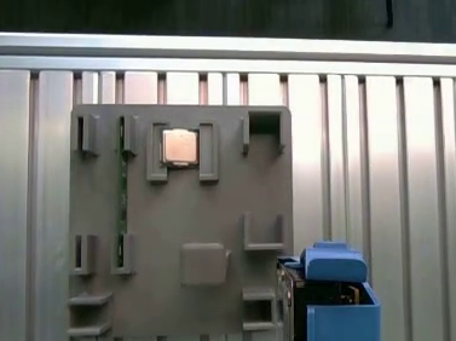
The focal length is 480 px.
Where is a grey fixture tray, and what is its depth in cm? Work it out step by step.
Pixel: (182, 204)
Edges: (180, 107), (180, 333)
Size in pixels = 333 - 107 = 226 px
Physical size ≈ 21.2 cm
Depth = focal length · physical size / size in pixels = 480 · 21.2 / 226 = 45.0 cm
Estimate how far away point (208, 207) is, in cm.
45.1
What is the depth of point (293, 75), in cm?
47.7
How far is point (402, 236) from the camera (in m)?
0.48
